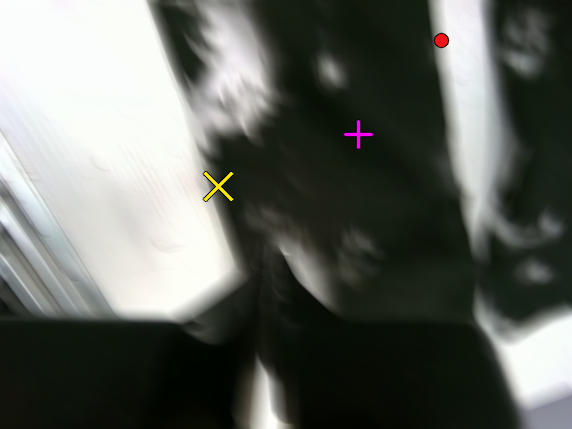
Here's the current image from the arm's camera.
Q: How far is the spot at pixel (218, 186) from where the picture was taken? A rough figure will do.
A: 24cm
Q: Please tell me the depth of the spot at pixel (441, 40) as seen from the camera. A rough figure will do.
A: 23cm
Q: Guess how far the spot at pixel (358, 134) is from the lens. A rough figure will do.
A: 24cm
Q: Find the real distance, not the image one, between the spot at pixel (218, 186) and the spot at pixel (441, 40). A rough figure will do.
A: 17cm
